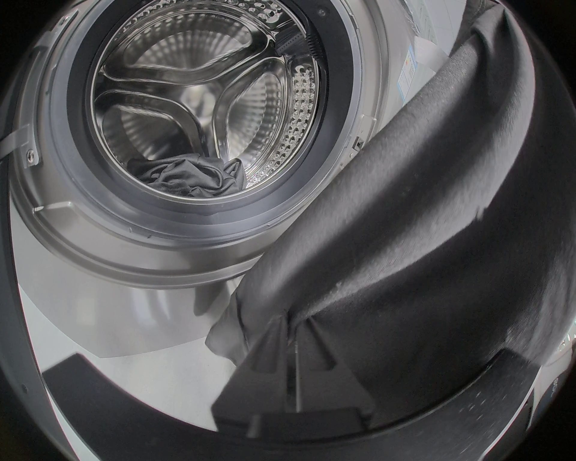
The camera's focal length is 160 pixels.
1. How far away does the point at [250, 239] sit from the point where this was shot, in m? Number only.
0.208
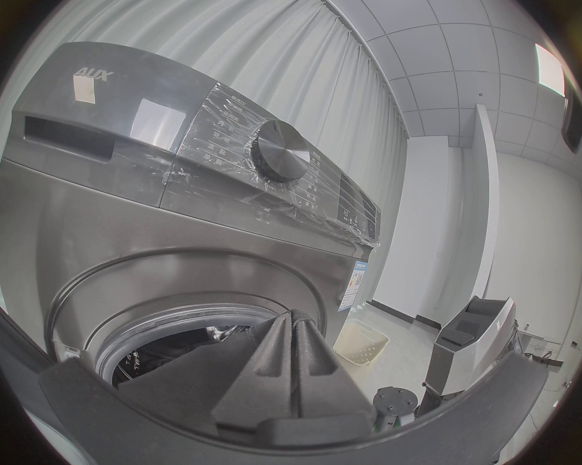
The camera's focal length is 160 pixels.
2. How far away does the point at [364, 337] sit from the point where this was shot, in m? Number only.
0.748
